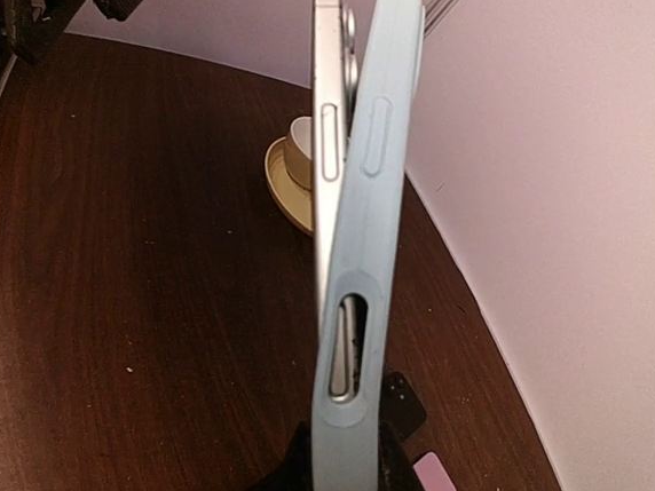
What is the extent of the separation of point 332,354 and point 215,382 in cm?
29.6

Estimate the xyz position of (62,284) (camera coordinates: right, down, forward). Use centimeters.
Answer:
(-23.3, 3.6, 28.6)

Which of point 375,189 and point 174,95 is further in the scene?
point 174,95

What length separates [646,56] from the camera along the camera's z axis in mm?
412

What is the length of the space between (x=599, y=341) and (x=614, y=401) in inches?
4.02

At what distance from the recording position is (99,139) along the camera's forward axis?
0.391 meters

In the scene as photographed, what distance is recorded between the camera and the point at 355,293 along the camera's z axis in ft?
0.217

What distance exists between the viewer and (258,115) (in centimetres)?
59.2

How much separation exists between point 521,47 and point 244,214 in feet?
1.870

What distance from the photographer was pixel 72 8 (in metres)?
0.126

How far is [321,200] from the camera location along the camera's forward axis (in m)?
0.072

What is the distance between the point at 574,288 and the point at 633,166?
0.705 feet

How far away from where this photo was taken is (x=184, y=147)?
1.519ft

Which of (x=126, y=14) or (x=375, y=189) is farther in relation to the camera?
(x=126, y=14)

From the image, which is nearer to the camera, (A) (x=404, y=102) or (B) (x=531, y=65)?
(A) (x=404, y=102)

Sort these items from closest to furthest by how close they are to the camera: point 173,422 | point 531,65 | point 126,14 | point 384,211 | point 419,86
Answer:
1. point 384,211
2. point 126,14
3. point 173,422
4. point 531,65
5. point 419,86

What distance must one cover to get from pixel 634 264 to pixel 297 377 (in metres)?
0.501

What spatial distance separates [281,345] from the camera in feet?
1.257

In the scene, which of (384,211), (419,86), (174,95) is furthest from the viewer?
(419,86)

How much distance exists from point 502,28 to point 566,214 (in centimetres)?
37.8

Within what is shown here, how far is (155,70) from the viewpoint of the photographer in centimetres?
51.4

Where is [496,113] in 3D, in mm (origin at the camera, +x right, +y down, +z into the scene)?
(305, -238, 631)

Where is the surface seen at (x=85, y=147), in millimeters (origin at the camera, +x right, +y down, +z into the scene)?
(-276, -109, 373)
